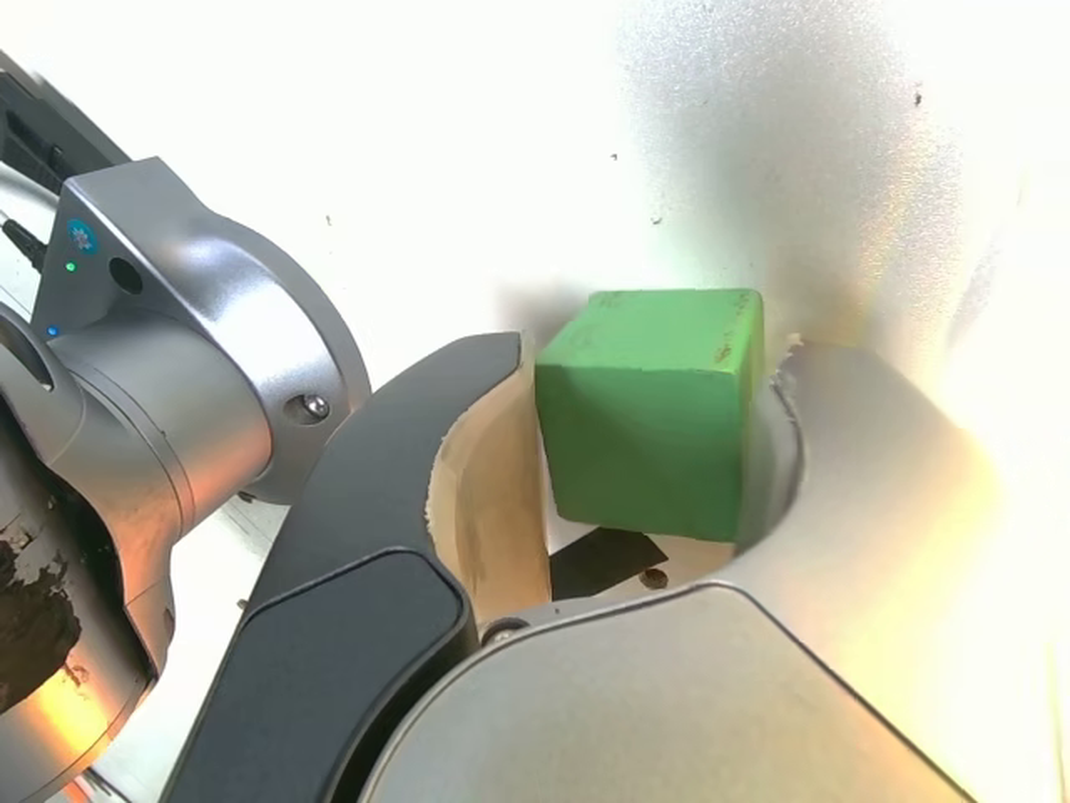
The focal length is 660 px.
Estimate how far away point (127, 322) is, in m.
0.187
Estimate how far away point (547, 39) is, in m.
0.138
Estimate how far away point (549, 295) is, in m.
0.168
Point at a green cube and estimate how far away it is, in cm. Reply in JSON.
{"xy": [647, 380], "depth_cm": 11.6}
